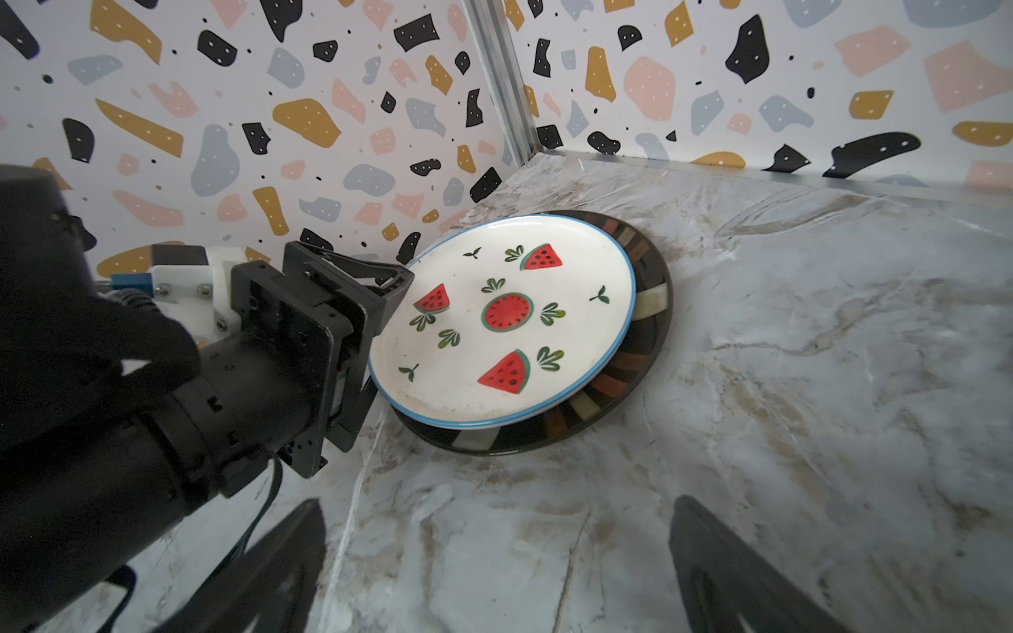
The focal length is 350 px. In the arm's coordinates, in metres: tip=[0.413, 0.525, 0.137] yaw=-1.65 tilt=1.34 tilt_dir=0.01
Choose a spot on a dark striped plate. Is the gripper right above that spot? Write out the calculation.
Dark striped plate: pixel (646, 306)
Spot straight below the gripper: (579, 612)
Offset right in the picture ≈ 0.076 m
Offset up in the picture ≈ 0.139 m
Picture right, in the arm's axes = (cos(yaw), sin(yaw)) = (cos(-1.65), sin(-1.65)) = (-0.079, -0.997)
Picture up, in the arm's axes = (-sin(yaw), cos(yaw)) = (0.997, -0.079)
Move = offset right · picture right + offset up · picture up = 0.076 · (-0.079, -0.997) + 0.139 · (0.997, -0.079) = (0.133, -0.087) m
New position = tip + move = (0.413, 0.525) + (0.133, -0.087) = (0.546, 0.438) m
Length of the move = √(0.133² + (-0.087)²) = 0.159 m
Lined up (within 0.02 m)? 0.159 ≥ 0.02, so no
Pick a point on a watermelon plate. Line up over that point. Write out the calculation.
Watermelon plate: pixel (509, 313)
Spot straight below the gripper: (579, 612)
Offset right in the picture ≈ -0.018 m
Offset up in the picture ≈ 0.172 m
Picture right, in the arm's axes = (cos(yaw), sin(yaw)) = (cos(-1.65), sin(-1.65)) = (-0.079, -0.997)
Picture up, in the arm's axes = (-sin(yaw), cos(yaw)) = (0.997, -0.079)
Move = offset right · picture right + offset up · picture up = -0.018 · (-0.079, -0.997) + 0.172 · (0.997, -0.079) = (0.173, 0.004) m
New position = tip + move = (0.413, 0.525) + (0.173, 0.004) = (0.586, 0.529) m
Length of the move = √(0.173² + 0.004²) = 0.173 m
Lined up already (within 0.02 m)? 0.173 ≥ 0.02, so no
